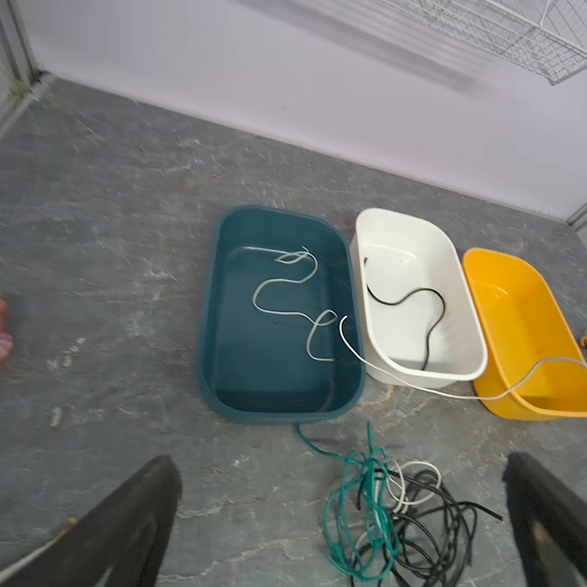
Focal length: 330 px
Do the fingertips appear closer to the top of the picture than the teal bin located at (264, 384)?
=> no
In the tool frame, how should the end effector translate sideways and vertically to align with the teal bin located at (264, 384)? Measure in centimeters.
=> left 7.3; down 16.1
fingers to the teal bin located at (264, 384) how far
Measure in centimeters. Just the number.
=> 28.2
